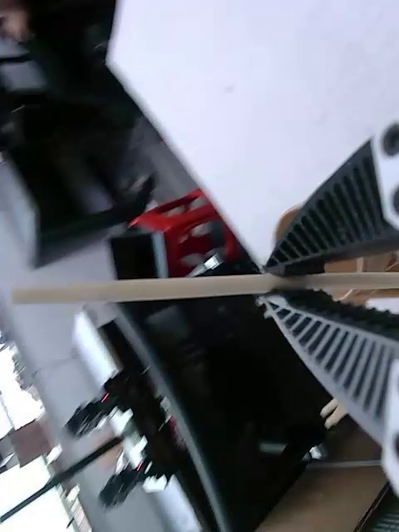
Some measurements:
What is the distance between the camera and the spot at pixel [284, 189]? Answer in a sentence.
It's roughly 0.487 metres from the lens.
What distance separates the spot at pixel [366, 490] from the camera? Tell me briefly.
About 1.142 metres from the camera.
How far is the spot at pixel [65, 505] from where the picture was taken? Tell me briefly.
Depth: 1.900 metres.
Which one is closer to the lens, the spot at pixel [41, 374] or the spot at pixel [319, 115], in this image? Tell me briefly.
The spot at pixel [319, 115].
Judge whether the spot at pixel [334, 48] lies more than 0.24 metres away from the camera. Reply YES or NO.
YES
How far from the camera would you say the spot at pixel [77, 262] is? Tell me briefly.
Roughly 2.511 metres.
